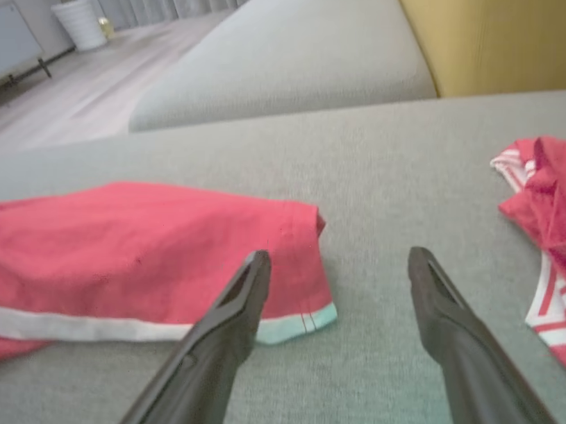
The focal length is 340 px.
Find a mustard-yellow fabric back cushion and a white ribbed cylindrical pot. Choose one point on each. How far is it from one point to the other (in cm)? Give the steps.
Mustard-yellow fabric back cushion: at (550, 17), depth ≈ 40.4 cm
White ribbed cylindrical pot: at (78, 23), depth ≈ 272.0 cm
Difference across the image ≈ 277.9 cm
Depth difference = 272.0 - 40.4 = 231.6 cm
Total distance = √(difference across the image² + depth difference²) = √(277.9² + 231.6²) = 361.8 cm
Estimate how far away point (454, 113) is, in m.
0.34
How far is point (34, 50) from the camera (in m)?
2.21
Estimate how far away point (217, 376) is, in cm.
7.2
